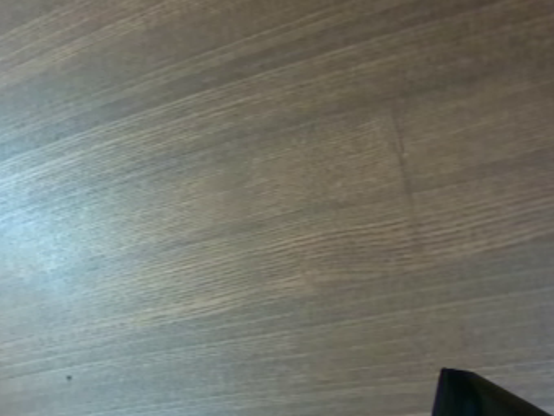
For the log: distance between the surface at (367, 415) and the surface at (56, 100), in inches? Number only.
12.3
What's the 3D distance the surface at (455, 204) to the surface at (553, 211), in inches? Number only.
2.1
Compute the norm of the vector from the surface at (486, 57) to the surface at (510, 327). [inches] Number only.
6.5
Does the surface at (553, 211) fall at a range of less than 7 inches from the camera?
No
